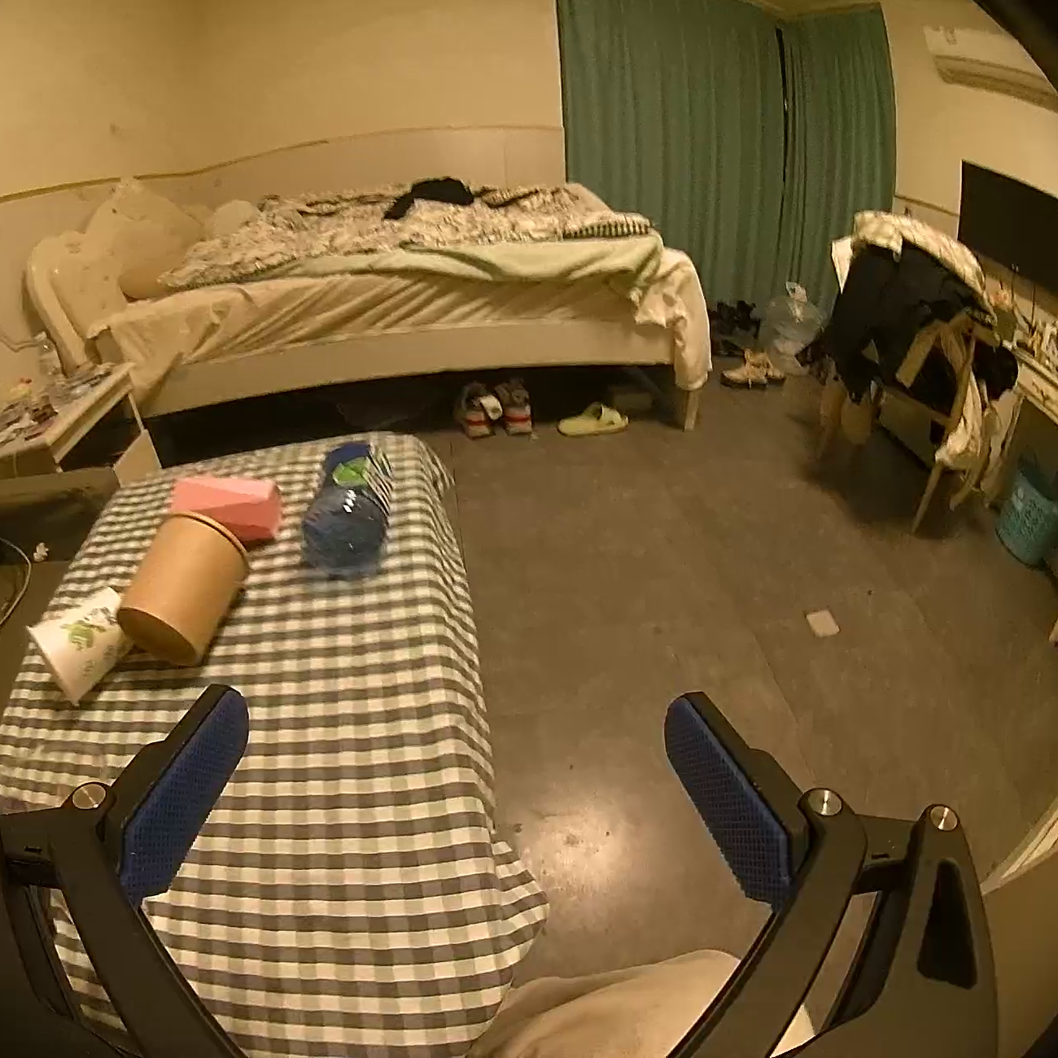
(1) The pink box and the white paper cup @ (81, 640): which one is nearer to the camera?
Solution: the white paper cup
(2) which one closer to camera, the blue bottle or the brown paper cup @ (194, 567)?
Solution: the brown paper cup
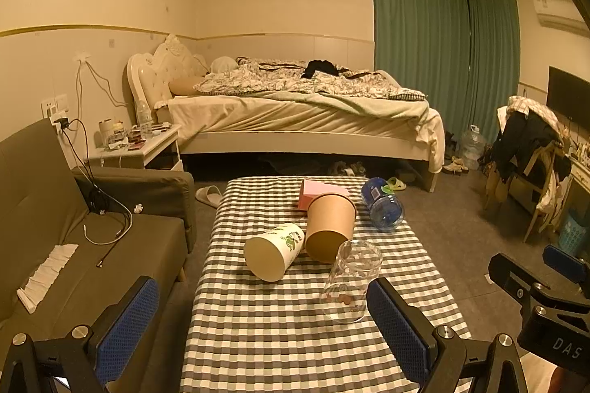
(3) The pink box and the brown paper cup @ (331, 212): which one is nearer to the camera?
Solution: the brown paper cup
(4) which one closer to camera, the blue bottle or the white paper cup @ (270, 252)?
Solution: the white paper cup
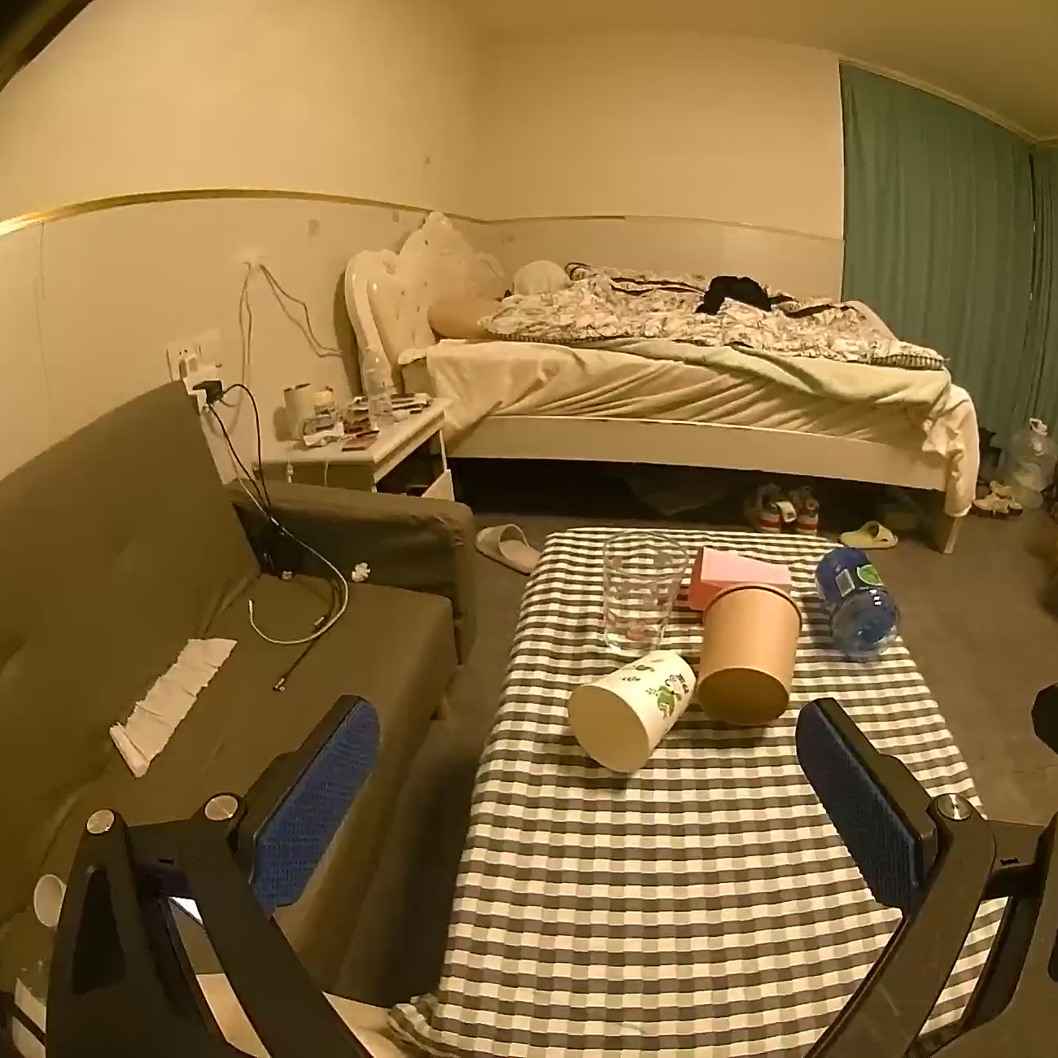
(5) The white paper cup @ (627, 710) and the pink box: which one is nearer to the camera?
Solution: the white paper cup
